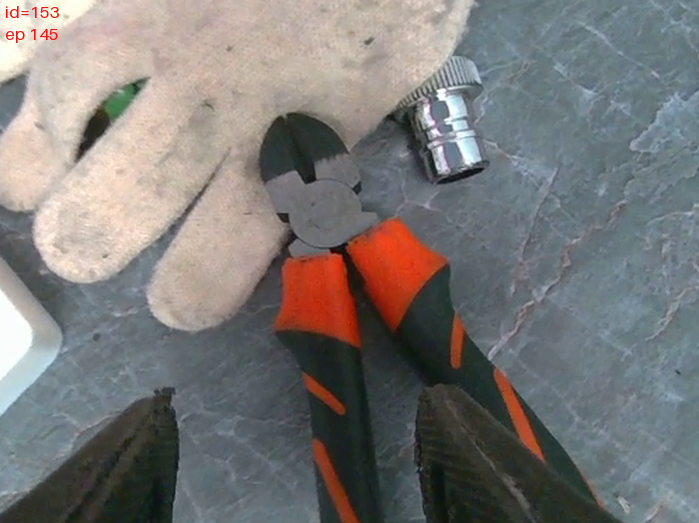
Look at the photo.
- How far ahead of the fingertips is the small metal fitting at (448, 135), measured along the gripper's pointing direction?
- 0.059 m
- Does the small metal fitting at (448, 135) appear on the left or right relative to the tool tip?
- Right
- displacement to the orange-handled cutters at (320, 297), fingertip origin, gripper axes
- Right by 0.008 m / up by 0.002 m / forward by 0.035 m
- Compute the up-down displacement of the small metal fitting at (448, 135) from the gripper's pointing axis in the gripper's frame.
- Up by 0.034 m
